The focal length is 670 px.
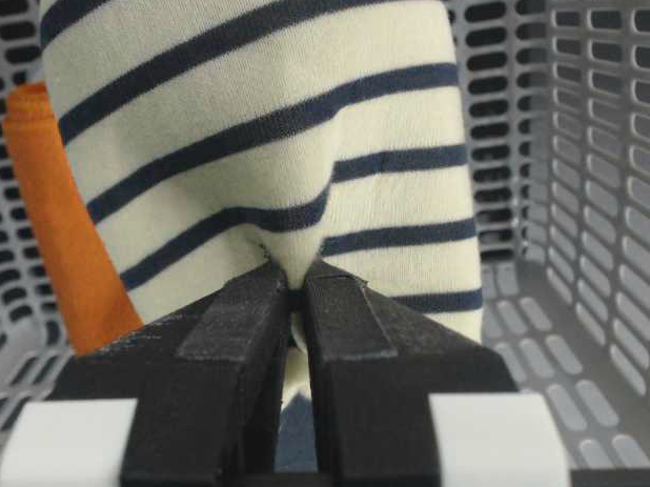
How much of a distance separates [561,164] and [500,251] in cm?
8.0

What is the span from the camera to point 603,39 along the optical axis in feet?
1.081

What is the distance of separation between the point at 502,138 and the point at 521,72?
4.3cm

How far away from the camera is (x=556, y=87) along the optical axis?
0.397 m

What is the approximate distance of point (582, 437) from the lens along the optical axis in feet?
1.202

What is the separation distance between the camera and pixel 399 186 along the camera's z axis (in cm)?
17.5

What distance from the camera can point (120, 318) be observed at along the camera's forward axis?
0.372 meters

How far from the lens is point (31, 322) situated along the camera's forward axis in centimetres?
49.7

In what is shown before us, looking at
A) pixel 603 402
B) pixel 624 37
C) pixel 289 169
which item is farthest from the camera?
pixel 603 402

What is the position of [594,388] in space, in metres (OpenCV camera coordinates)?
(0.156, 0.084, 0.390)

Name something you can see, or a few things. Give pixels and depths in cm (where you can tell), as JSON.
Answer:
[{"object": "slipper", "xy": [270, 153]}, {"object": "orange cloth", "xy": [64, 235], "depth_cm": 34.6}]

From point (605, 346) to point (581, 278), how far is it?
0.043 meters

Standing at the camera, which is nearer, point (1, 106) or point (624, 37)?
point (624, 37)

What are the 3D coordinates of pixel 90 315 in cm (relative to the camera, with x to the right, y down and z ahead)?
(-13.0, 4.0, 36.8)

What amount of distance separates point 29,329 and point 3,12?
0.227 meters

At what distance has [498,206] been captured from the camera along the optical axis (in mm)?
453

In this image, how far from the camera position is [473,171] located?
17.70 inches
